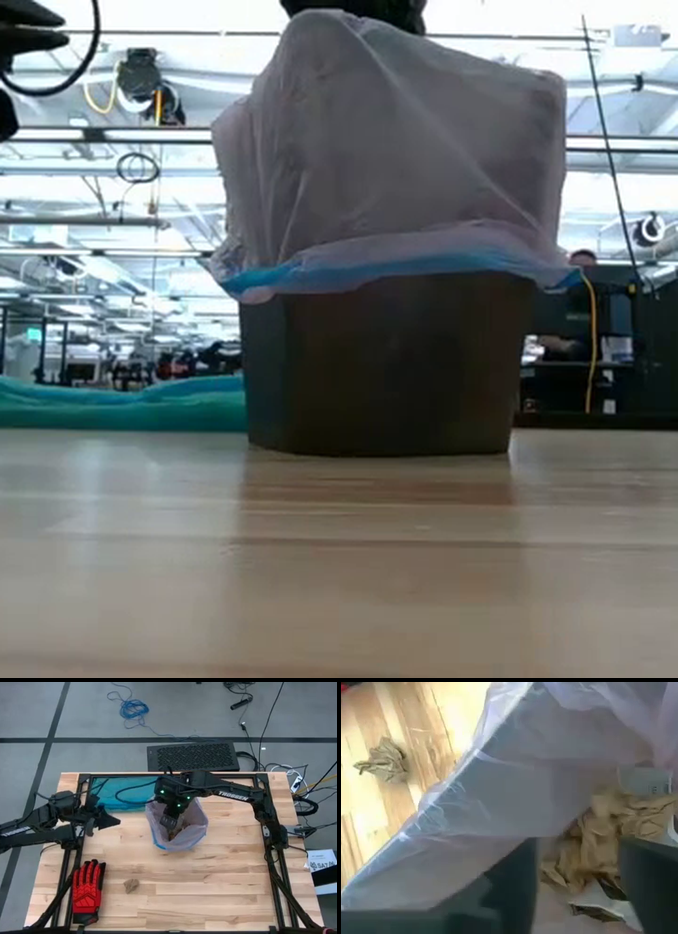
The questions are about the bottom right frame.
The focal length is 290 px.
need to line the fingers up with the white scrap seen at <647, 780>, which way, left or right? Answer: Right
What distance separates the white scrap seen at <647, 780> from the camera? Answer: 19.8 centimeters
